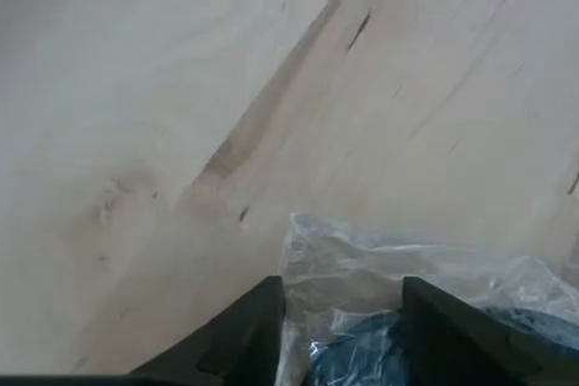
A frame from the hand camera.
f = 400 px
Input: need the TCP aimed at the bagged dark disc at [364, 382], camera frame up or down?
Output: down
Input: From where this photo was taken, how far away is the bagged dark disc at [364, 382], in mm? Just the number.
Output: 99
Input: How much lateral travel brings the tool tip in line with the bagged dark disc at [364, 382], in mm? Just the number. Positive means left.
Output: -3
